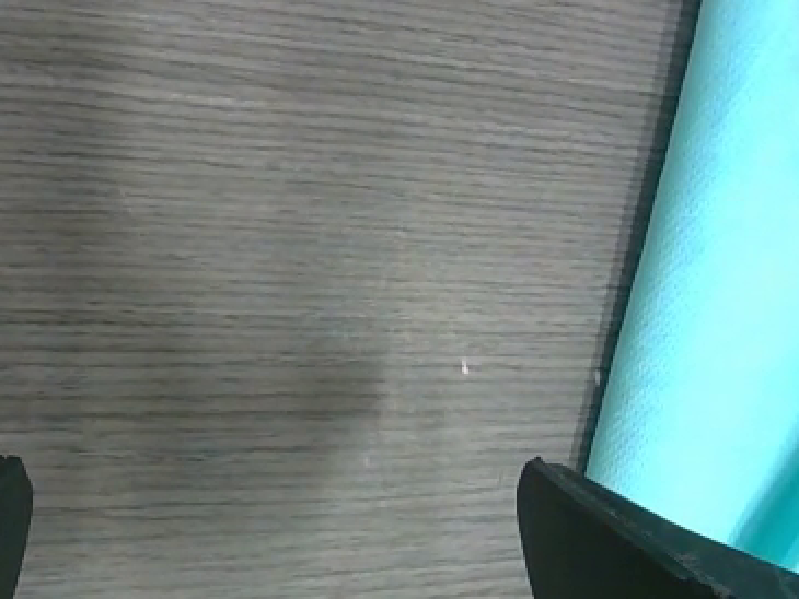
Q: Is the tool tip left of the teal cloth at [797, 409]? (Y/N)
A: Y
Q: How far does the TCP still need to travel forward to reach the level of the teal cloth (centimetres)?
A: 4.3 cm from the fingertips.
